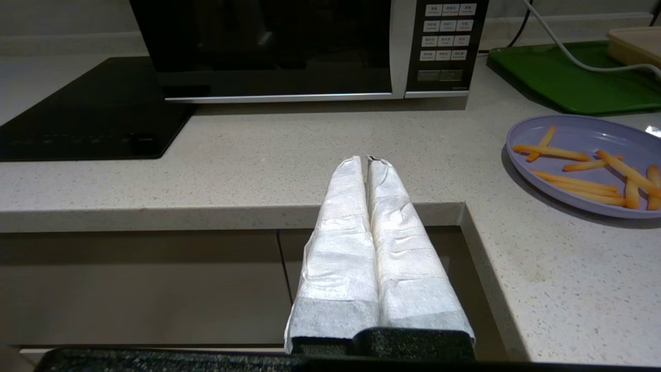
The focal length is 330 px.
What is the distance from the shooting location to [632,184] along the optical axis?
1.191 feet

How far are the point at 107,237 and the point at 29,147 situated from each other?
0.217m

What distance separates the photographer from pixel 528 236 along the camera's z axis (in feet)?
1.076

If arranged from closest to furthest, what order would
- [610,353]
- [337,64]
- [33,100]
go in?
[610,353] < [337,64] < [33,100]

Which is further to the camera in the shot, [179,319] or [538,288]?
[179,319]

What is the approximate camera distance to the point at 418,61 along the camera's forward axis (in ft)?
1.553

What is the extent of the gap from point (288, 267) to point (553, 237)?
311mm

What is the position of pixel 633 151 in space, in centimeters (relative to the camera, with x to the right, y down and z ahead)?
(38.3, -4.6, 41.6)

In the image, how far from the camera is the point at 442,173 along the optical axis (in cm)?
40.8

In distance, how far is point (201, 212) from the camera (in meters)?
0.380

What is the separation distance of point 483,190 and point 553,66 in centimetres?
41.9

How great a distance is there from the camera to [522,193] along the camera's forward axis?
37.6 cm

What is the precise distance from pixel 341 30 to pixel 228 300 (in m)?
0.428

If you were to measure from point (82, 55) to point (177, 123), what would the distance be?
52.6 centimetres

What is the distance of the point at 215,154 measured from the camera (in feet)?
1.507

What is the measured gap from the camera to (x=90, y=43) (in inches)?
31.93

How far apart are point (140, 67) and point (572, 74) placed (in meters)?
0.860

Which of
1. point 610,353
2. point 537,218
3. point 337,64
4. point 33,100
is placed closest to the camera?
point 610,353

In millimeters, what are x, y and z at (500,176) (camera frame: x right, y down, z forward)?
(205, -14, 400)

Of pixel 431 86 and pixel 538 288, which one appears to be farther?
pixel 431 86

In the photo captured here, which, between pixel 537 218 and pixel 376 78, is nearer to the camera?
pixel 537 218

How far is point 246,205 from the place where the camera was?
37.7cm

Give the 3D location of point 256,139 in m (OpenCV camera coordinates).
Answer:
(-0.107, -0.070, 0.487)
